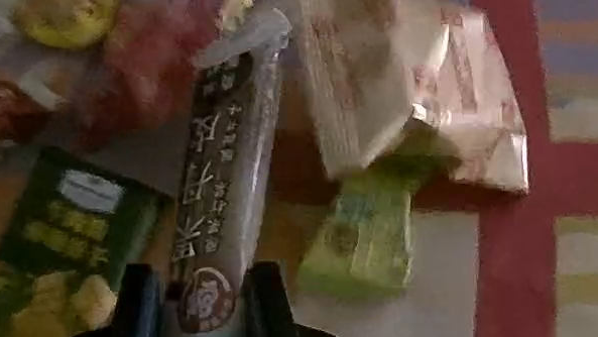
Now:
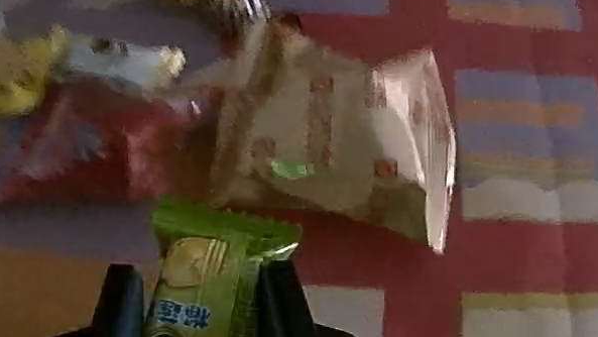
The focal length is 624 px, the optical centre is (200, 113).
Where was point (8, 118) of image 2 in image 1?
[79, 50]
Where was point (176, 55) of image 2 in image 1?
out of view
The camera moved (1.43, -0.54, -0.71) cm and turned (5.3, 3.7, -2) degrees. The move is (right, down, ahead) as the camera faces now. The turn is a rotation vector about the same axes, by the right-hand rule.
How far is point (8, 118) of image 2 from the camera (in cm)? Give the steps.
Same point in image 1: (79, 50)
Lens distortion: too large to triangulate
Depth by eye ≈ 23.9 cm
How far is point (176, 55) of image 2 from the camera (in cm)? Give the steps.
Same point in image 1: out of view, so can't triangulate
Depth by eye ≈ 23.9 cm
